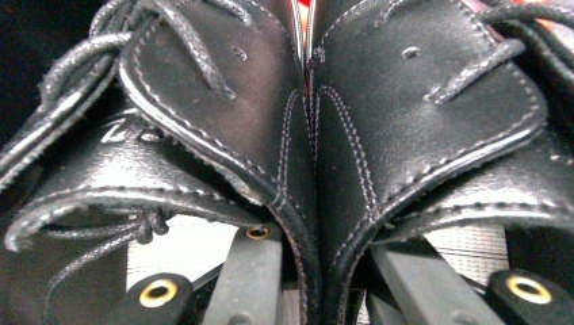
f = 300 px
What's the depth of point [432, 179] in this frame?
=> About 5.8cm.
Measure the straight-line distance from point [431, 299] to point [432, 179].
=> About 2.2cm.
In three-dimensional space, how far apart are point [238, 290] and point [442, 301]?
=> About 3.7cm.
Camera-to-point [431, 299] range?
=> About 5.2cm.
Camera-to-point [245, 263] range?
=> About 6.2cm.
